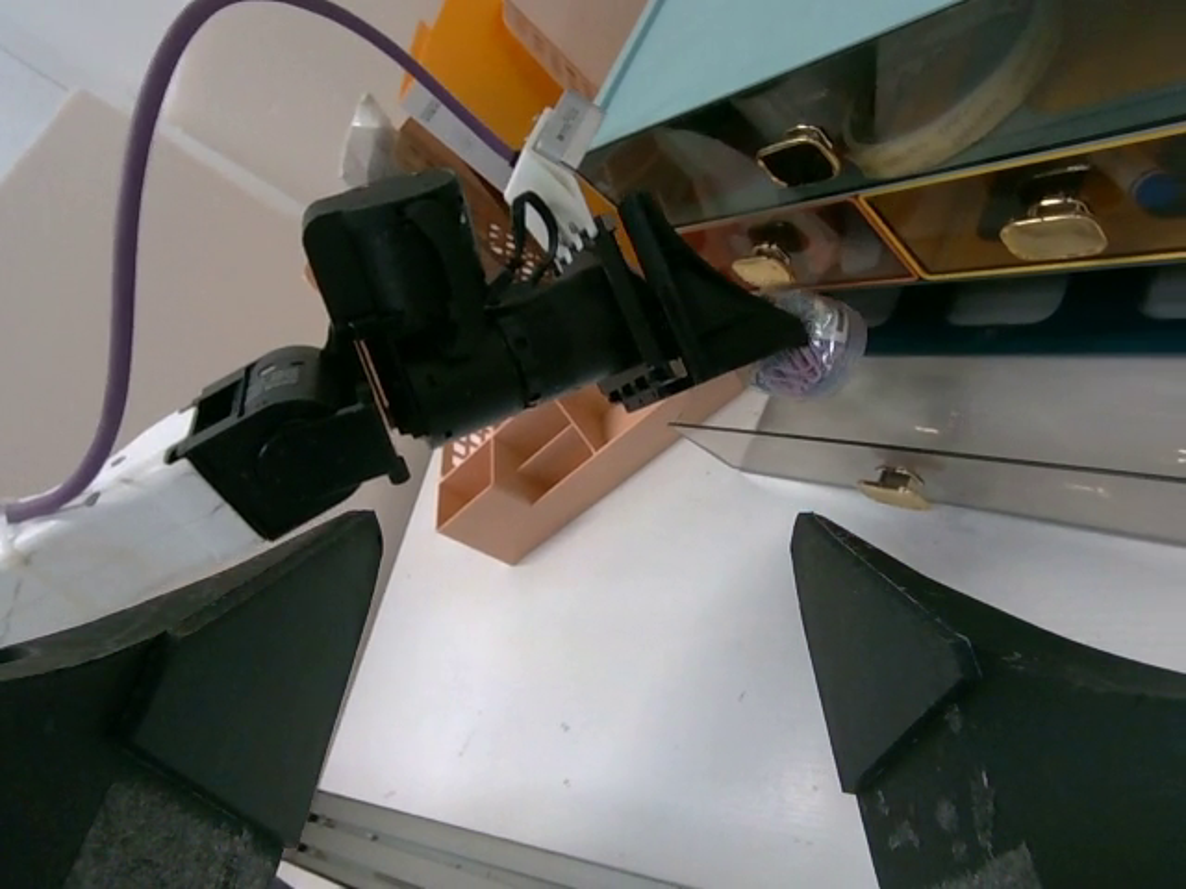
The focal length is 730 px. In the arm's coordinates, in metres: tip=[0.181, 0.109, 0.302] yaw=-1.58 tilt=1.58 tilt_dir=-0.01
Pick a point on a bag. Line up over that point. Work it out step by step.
Bag: at (829, 349)
Going straight down, the gripper lands at: (1101, 802)
Offset right in the image ≈ -0.009 m
Offset up in the image ≈ 0.190 m
Image right, in the arm's axes = (cos(yaw), sin(yaw)) = (cos(-1.58), sin(-1.58)) = (-0.009, -1.000)
Image up, in the arm's axes = (-sin(yaw), cos(yaw)) = (1.000, -0.009)
Move = offset right · image right + offset up · image up = -0.009 · (-0.009, -1.000) + 0.190 · (1.000, -0.009) = (0.190, 0.007) m
Target = tip + move = (0.181, 0.109) + (0.190, 0.007) = (0.371, 0.116) m
Length of the move = √(0.190² + 0.007²) = 0.190 m
Lined up before the move (within 0.02 m)? 0.190 ≥ 0.02, so no
